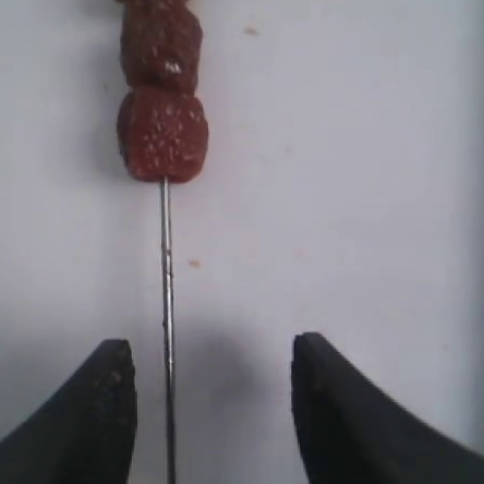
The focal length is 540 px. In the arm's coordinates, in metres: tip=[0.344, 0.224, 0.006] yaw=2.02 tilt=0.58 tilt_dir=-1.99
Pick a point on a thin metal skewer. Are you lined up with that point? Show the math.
Thin metal skewer: at (166, 208)
Going straight down, the gripper lands at: (245, 359)
Gap right in the image: about -0.021 m
Gap up in the image: about 0.040 m
Image right, in the arm's axes = (cos(yaw), sin(yaw)) = (cos(2.02), sin(2.02)) = (-0.434, 0.901)
Image up, in the arm's axes = (-sin(yaw), cos(yaw)) = (-0.901, -0.434)
Move = gap right * image right + gap up * image up = -0.021 * (-0.434, 0.901) + 0.040 * (-0.901, -0.434) = (-0.027, -0.036) m
Goal = tip + move = (0.344, 0.224) + (-0.027, -0.036) = (0.317, 0.188) m
Length of the move = sqrt((-0.027)^2 + (-0.036)^2) = 0.045 m
Lined up (within 0.02 m)? 0.045 >= 0.02, so no
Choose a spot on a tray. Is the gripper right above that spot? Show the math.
Tray: at (364, 208)
Going straight down, the gripper lands at: (245, 359)
Gap right in the image: about 0.031 m
Gap up in the image: about 0.041 m
Image right, in the arm's axes = (cos(yaw), sin(yaw)) = (cos(2.02), sin(2.02)) = (-0.434, 0.901)
Image up, in the arm's axes = (-sin(yaw), cos(yaw)) = (-0.901, -0.434)
Move = gap right * image right + gap up * image up = 0.031 * (-0.434, 0.901) + 0.041 * (-0.901, -0.434) = (-0.050, 0.010) m
Goal = tip + move = (0.344, 0.224) + (-0.050, 0.010) = (0.294, 0.234) m
Length of the move = sqrt((-0.050)^2 + 0.010^2) = 0.051 m
Lined up (within 0.02 m)? 0.051 >= 0.02, so no
